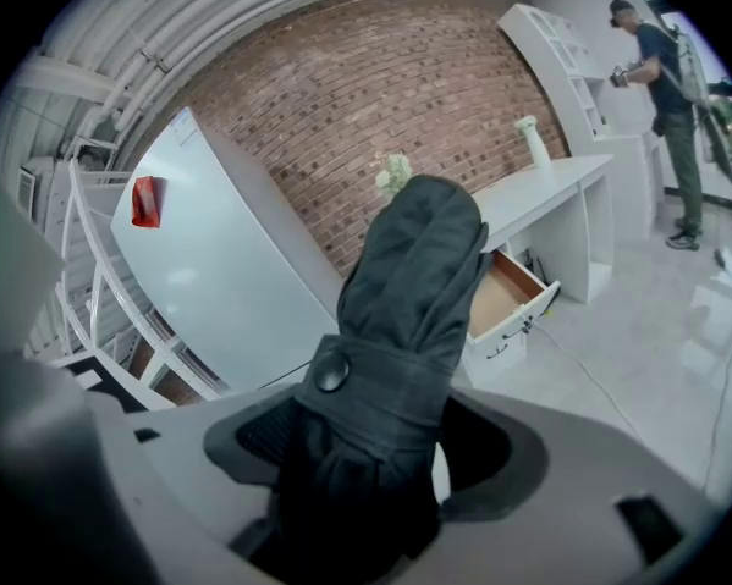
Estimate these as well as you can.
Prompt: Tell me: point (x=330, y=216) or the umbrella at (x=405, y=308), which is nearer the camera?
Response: the umbrella at (x=405, y=308)

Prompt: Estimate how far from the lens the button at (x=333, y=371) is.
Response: 84 millimetres

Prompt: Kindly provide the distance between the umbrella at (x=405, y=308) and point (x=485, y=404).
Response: 59 millimetres

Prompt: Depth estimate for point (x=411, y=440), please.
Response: 71 millimetres

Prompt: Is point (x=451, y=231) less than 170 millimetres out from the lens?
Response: yes

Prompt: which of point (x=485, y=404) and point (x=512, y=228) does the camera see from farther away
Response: point (x=512, y=228)

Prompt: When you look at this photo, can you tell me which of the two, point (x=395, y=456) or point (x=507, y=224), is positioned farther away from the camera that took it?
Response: point (x=507, y=224)

